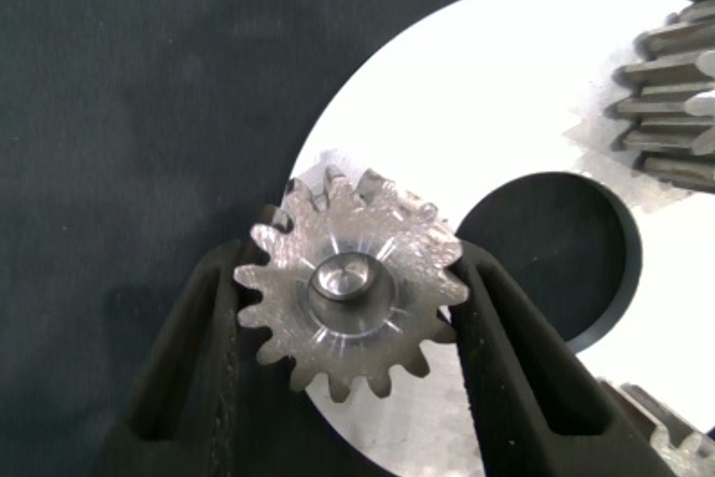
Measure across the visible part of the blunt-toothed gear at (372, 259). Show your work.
Actual size ~ 3.6 cm
Edge pixels: (293, 358), (420, 201)
Apparent size = sqrt((420 - 293)**2 + (358 - 201)**2) = 202 px
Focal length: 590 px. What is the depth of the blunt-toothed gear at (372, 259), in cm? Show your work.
Distance from the camera = focal length * actual size / apparent size = 590 * 3.6 / 202 = 10.5 cm
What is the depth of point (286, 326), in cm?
10.5
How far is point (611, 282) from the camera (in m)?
0.154
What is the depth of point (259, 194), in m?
0.152
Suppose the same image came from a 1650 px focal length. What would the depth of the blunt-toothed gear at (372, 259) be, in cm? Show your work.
Distance from the camera = focal length * actual size / apparent size = 1650 * 3.6 / 202 = 29.4 cm
